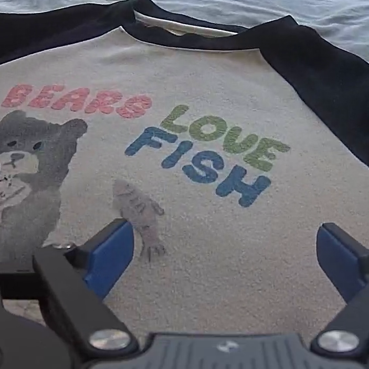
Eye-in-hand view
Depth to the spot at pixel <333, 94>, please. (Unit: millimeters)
Somewhere near 260 mm.
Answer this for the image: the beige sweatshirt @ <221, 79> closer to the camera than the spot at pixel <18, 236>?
no
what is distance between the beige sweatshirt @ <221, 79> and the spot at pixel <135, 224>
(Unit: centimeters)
14.2 cm or so.
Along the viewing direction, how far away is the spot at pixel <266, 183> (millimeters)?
The depth is 208 mm.
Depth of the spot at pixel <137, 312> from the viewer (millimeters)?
The depth is 158 mm.
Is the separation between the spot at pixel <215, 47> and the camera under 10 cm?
no
